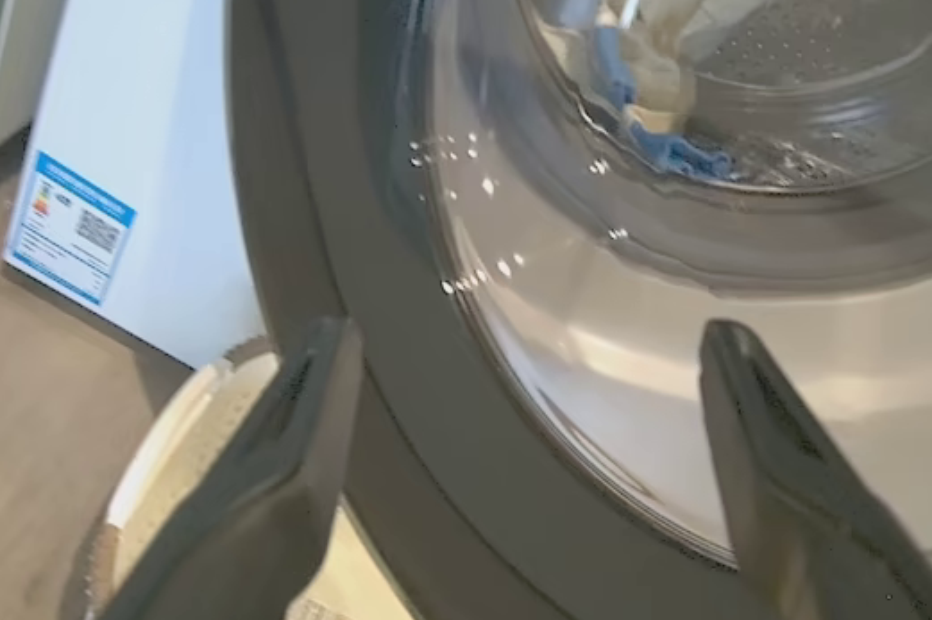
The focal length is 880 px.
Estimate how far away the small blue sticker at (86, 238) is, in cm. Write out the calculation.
Physical span ≈ 6.9 cm
Edge pixels: (25, 204), (119, 257)
Apparent span = sqrt((119 - 25)^2 + (257 - 204)^2) = 108 px
Distance = focal length * physical span / apparent span = 880 * 6.9 / 108 = 56.2 cm
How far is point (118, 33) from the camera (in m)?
0.457
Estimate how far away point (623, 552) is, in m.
0.313
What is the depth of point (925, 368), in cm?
46.6
